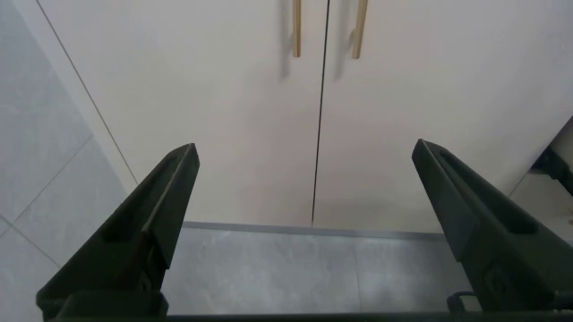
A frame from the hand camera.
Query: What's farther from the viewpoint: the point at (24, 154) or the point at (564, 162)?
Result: The point at (564, 162).
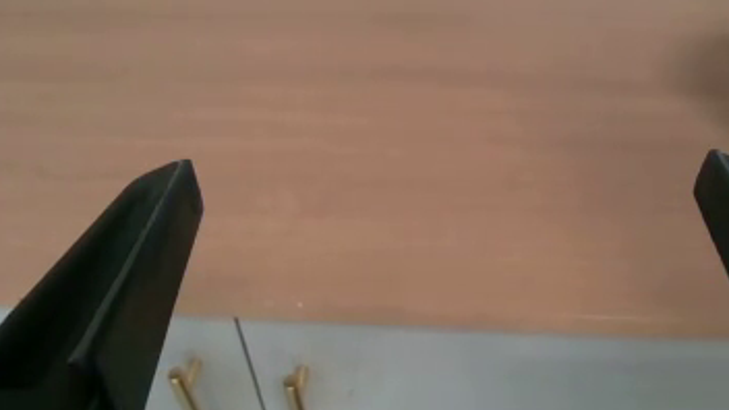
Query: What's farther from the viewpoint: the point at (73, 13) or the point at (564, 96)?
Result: The point at (73, 13).
